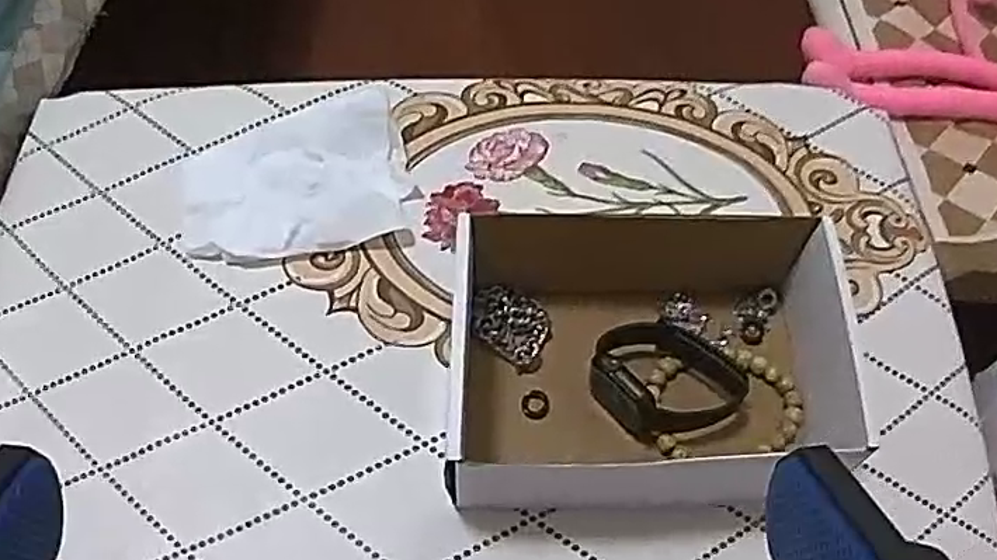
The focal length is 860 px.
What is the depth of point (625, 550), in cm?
36.5
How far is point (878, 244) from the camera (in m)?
0.449
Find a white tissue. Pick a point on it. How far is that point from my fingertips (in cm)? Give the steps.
Where the fingertips would meet: at (407, 425), depth ≈ 13.1 cm
White tissue: at (320, 181), depth ≈ 49.1 cm
Forward = object depth − fingertip depth = 49.1 − 13.1 = 36.0 cm
Right of the fingertips ≈ -5.0 cm
Down from the fingertips ≈ -4.6 cm
Distance = √(forward² + right² + down²) = √(36.0² + (-5.0)² + (-4.6)²) = 36.6 cm
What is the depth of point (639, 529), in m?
0.371
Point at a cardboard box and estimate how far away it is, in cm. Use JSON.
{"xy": [594, 270], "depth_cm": 42.6}
